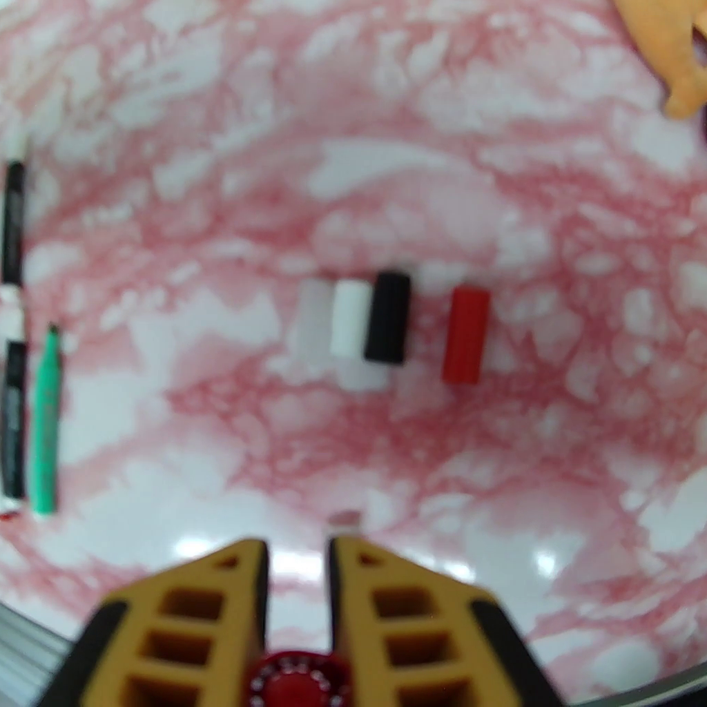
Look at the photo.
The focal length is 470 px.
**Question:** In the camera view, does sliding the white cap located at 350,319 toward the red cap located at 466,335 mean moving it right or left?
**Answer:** Right.

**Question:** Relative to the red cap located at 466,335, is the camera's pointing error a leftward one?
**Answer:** Yes.

